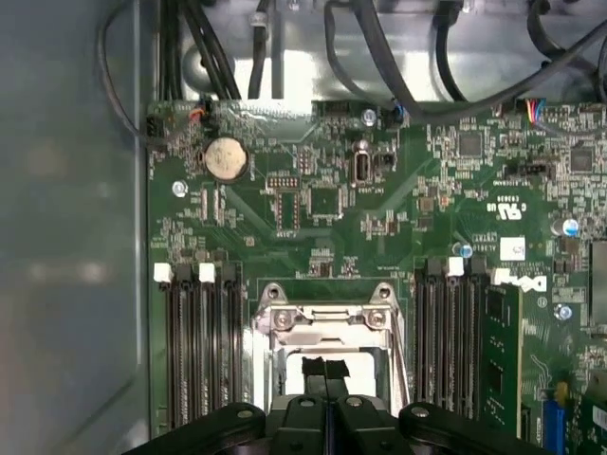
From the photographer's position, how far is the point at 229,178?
0.601 ft

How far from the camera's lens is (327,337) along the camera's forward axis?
184mm

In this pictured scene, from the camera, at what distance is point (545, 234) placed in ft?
0.631

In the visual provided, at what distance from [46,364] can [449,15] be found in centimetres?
23.6

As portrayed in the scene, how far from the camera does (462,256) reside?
0.610ft

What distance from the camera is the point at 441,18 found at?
19.8 centimetres

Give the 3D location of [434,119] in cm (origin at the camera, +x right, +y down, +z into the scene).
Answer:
(6.2, -5.3, 17.7)

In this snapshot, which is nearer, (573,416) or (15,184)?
(15,184)

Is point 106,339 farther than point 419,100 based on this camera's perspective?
No

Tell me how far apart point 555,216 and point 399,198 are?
8.2 centimetres

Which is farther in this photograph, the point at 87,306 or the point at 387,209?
the point at 387,209

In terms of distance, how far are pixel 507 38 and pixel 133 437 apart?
0.283 metres

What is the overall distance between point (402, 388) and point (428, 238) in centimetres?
7.8

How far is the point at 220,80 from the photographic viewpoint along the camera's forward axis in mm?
198

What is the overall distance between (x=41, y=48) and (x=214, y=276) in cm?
10.6

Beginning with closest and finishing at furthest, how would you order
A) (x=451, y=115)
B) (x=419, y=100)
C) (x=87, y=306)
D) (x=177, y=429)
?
(x=177, y=429) → (x=87, y=306) → (x=451, y=115) → (x=419, y=100)

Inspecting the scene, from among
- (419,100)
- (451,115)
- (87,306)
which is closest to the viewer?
(87,306)

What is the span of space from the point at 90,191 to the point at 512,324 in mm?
183

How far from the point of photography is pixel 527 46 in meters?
0.205

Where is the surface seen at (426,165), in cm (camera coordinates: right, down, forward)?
(6.3, -3.4, 19.1)

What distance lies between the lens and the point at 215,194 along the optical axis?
189 millimetres

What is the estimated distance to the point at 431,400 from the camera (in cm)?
19.1

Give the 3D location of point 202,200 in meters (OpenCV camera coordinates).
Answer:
(-0.051, -0.016, 0.189)
